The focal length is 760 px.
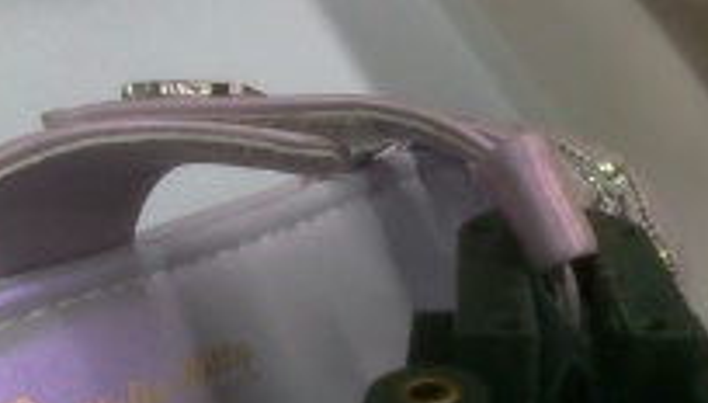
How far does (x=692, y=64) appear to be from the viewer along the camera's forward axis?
0.307 meters

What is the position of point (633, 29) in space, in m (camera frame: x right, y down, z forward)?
(0.117, -0.072, 0.304)

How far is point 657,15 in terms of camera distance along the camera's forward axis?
317 millimetres

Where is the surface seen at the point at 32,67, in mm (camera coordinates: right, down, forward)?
(-81, -34, 208)

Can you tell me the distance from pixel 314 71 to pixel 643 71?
0.453ft

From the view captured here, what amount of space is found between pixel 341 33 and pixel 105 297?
0.147 m

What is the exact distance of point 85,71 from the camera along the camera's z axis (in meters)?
0.212

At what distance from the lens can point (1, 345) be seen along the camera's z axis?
11.9cm

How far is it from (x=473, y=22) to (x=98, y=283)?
0.592 feet

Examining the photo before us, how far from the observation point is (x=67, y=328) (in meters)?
0.124

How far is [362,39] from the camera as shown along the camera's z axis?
0.255 m

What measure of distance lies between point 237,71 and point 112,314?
0.117 m

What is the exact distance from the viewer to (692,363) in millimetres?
73

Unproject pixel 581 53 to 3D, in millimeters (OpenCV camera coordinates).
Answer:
(88, -57, 282)

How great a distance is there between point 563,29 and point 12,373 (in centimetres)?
23.2

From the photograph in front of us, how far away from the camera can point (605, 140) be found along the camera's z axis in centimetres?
26.0

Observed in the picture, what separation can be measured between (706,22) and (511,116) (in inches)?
5.45

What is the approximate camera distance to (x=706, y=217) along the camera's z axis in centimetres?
25.7
